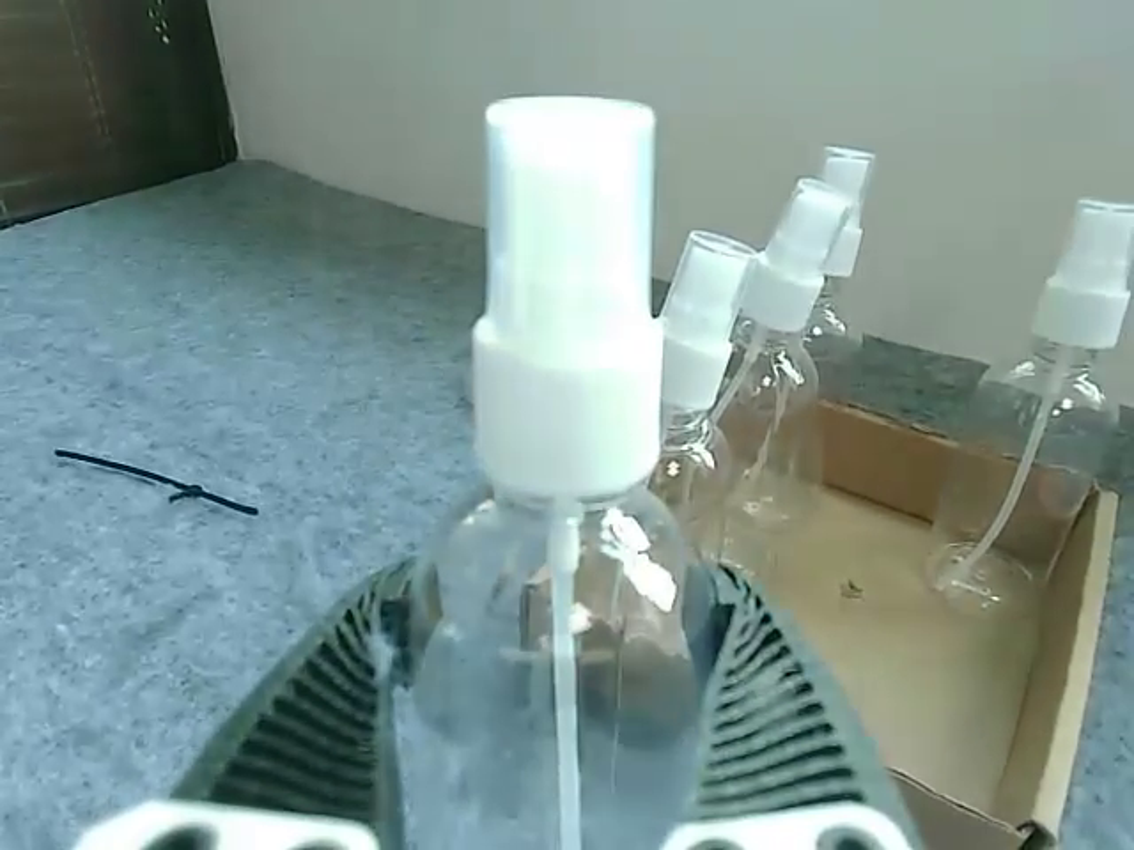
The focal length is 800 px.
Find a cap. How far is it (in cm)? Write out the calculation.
Position in the image: (564, 335)
Opposite edges: (488, 298), (649, 298)
Size in the image = 649 - 488 = 161 px
Real size: about 1.9 cm
Depth = focal length * real size / size in the image = 800 * 1.9 / 161 = 9.4 cm
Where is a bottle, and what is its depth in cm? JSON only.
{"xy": [1037, 424], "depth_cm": 25.2}
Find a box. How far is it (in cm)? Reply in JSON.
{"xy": [970, 703], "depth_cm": 25.7}
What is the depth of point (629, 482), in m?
0.101
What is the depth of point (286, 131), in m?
0.669
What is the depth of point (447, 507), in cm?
33.2
